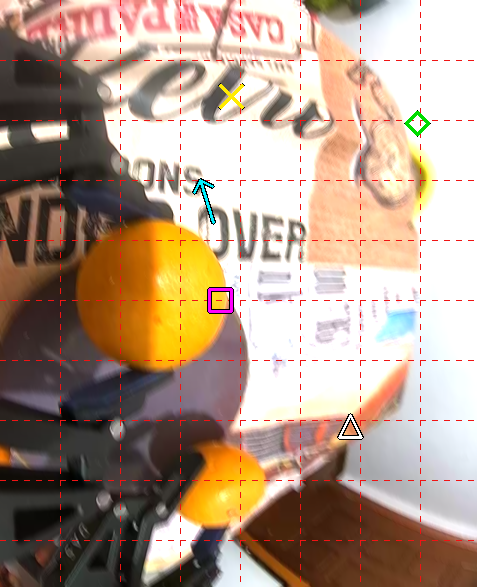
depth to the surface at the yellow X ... 16.0 centimeters
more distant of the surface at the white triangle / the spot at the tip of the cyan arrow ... the surface at the white triangle
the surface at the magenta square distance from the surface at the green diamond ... 118.2 centimeters
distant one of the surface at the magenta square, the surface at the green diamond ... the surface at the green diamond
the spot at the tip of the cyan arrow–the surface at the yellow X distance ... 7.5 centimeters
